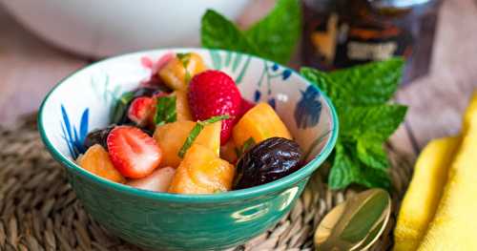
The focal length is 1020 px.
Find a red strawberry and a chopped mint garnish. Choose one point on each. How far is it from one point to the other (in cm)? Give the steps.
Red strawberry: at (215, 99), depth ~ 52.0 cm
Chopped mint garnish: at (197, 132), depth ~ 49.4 cm
Difference in the image plane ~ 1.8 cm
Depth difference = 52.0 - 49.4 = 2.6 cm
Straight-line distance = sqrt(difference in the image plane**2 + depth difference**2) = sqrt(1.8**2 + 2.6**2) = 3.2 cm
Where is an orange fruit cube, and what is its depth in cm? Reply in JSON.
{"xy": [99, 164], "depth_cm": 48.4}
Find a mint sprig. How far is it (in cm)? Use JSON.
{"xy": [362, 120], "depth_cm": 56.8}
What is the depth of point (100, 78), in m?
0.548
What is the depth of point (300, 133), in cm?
53.5
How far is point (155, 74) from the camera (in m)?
0.564
